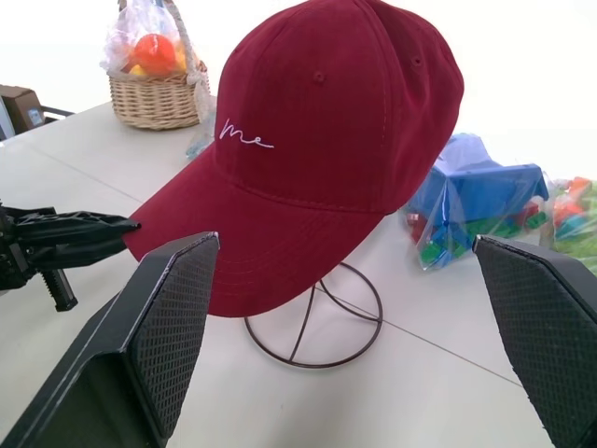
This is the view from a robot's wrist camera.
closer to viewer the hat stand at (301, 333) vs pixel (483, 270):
pixel (483, 270)
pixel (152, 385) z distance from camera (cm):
6.4
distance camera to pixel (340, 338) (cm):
39.0
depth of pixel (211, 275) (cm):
9.8
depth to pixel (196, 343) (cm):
8.6
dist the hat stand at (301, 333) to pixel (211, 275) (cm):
31.0
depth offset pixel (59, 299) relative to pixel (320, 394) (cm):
-5.9
